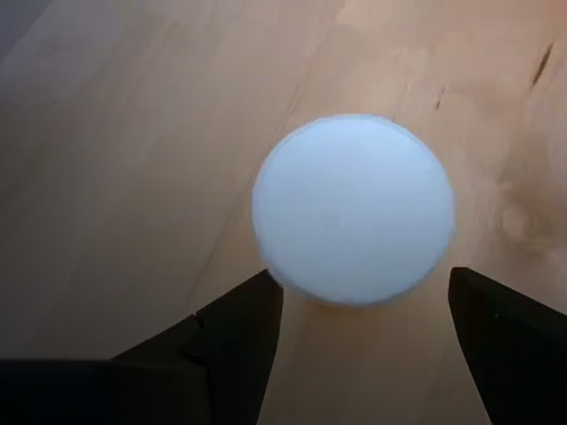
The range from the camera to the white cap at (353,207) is eighty-three millimetres.
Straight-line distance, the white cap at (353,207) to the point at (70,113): one hundred forty-eight millimetres.
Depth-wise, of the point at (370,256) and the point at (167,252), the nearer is the point at (370,256).
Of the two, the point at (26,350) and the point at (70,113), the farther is the point at (70,113).
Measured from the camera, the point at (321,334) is one hundred thirty-six millimetres away.
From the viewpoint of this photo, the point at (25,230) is one hundred fifty-nine millimetres away.
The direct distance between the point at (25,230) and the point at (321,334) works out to one hundred twenty-two millimetres.
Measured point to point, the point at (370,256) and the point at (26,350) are one hundred thirty-three millimetres apart.
